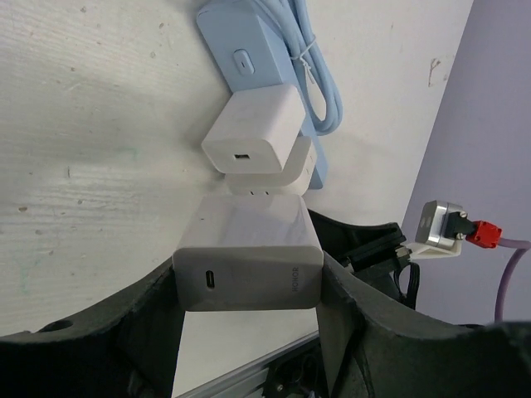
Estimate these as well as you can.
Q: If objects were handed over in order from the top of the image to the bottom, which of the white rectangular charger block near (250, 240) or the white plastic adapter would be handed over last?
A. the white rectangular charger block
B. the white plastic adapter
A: A.
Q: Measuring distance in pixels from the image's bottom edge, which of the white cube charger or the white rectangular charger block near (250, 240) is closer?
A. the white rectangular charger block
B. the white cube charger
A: A.
